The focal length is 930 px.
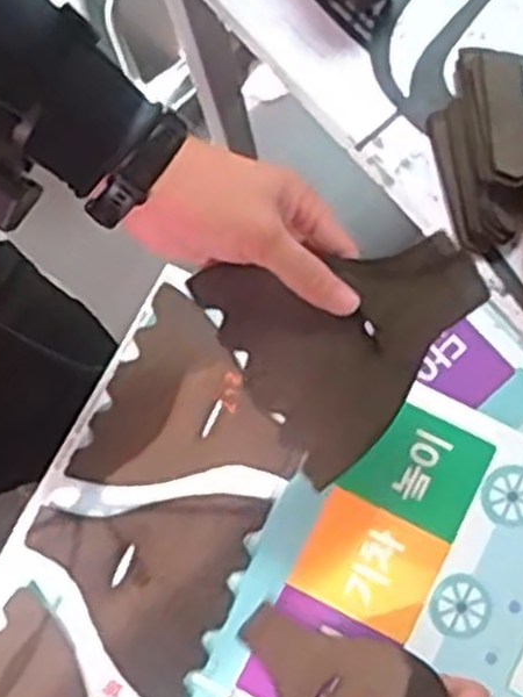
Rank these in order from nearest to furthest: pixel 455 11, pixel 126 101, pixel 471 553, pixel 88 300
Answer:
pixel 126 101, pixel 471 553, pixel 455 11, pixel 88 300

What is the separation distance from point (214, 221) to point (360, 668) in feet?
1.01

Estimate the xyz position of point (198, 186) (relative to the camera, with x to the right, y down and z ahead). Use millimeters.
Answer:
(-32, -84, 487)

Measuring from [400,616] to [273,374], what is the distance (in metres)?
0.19

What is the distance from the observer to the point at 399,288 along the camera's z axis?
0.51 metres

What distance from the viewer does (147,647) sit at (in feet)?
2.05

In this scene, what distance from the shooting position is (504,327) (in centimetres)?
63.8

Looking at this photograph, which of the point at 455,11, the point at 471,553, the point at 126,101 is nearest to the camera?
the point at 126,101

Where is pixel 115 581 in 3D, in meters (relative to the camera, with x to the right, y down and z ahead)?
(-0.097, 0.156, 0.637)

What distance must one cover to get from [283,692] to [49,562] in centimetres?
17.8

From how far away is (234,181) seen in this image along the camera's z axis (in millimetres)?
493

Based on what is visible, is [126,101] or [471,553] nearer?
[126,101]

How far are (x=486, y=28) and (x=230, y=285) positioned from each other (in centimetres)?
31.8

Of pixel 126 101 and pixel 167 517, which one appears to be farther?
pixel 167 517

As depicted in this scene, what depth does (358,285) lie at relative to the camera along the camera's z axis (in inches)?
20.41

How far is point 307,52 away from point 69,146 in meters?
0.28

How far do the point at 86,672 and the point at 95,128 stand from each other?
35.8 centimetres

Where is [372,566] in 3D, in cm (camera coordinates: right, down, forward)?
(7.4, 14.4, 61.4)

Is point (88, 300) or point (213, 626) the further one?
point (88, 300)

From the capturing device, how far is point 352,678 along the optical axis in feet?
1.97

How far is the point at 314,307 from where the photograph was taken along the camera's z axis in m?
0.52

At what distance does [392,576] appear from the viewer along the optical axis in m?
0.61

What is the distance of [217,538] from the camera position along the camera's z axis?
632 mm
